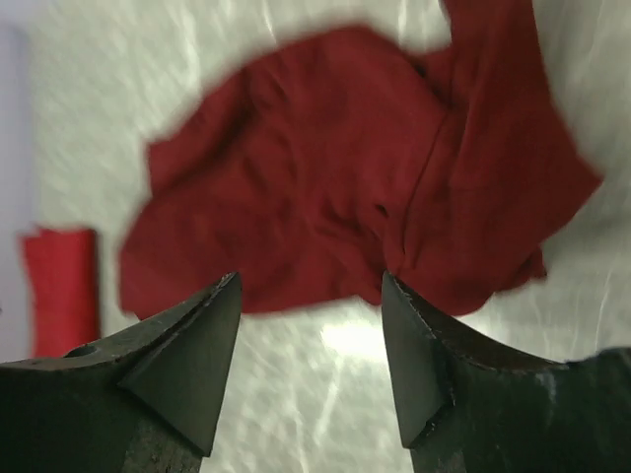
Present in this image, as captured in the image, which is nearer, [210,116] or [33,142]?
[210,116]

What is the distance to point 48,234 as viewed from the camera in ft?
1.879

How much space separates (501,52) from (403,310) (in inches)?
6.60

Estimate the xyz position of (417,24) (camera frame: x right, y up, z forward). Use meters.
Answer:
(0.064, 0.143, 0.261)

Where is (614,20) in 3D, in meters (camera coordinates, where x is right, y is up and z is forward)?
(0.151, 0.111, 0.199)

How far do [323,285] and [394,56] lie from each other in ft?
0.552

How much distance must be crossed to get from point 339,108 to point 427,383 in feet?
0.772

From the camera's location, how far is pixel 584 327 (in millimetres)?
210

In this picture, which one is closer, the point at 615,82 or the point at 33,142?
the point at 615,82

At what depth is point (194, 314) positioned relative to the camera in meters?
0.100

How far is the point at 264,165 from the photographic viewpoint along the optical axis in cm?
32.9

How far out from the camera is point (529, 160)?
19.8 centimetres

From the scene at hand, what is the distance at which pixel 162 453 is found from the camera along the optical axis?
0.080 metres

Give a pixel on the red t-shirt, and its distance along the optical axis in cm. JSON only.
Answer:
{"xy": [61, 286], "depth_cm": 54.3}

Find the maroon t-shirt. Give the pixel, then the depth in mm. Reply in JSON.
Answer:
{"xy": [345, 187], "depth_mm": 277}

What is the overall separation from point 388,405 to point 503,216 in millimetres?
162

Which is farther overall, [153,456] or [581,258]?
[581,258]

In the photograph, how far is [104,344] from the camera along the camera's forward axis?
0.082 m

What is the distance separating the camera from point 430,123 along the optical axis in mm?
228
